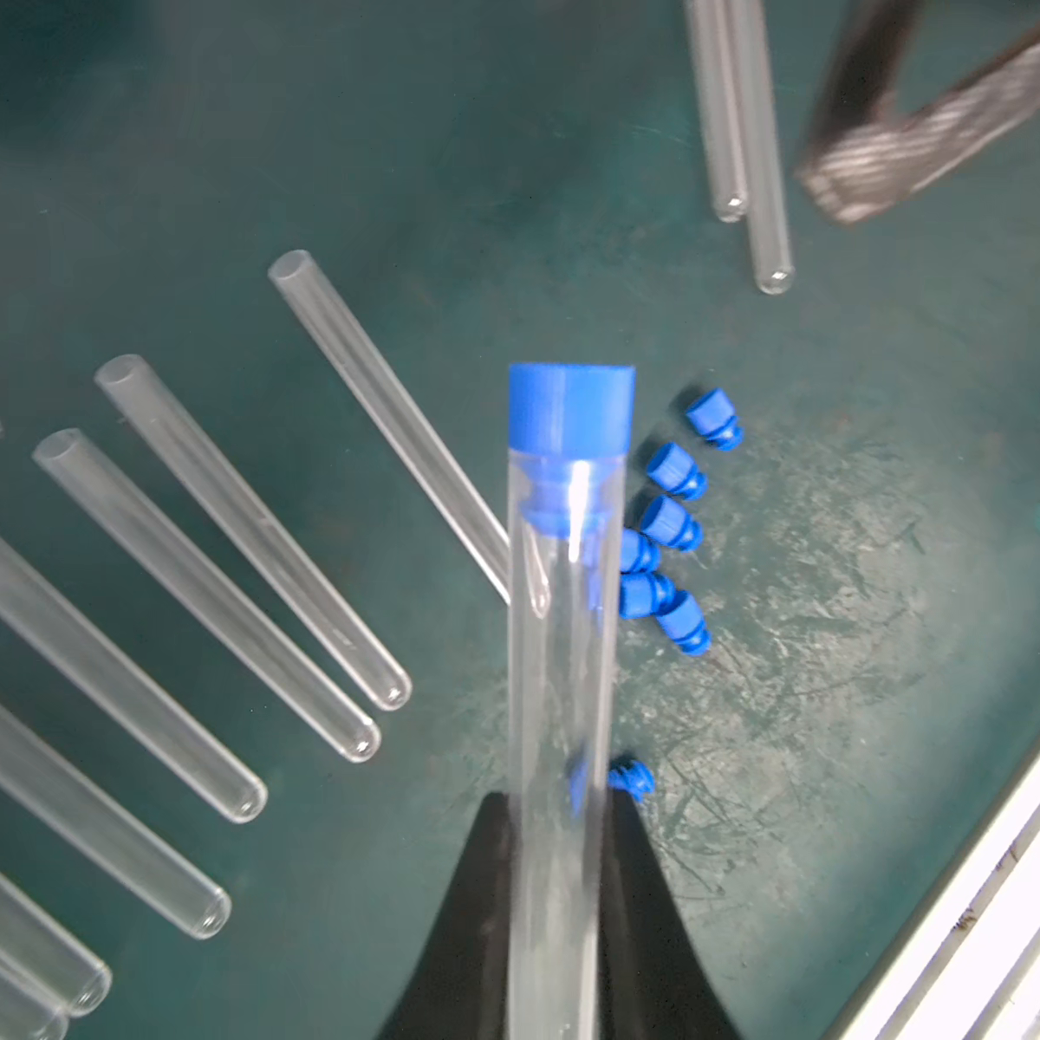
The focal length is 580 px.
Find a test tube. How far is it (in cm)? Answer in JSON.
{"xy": [98, 485], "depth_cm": 20.3}
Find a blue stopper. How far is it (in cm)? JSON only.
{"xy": [711, 413], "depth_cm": 21.9}
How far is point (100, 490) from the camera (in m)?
0.203
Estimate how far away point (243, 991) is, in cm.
20.4
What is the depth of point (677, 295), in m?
0.227
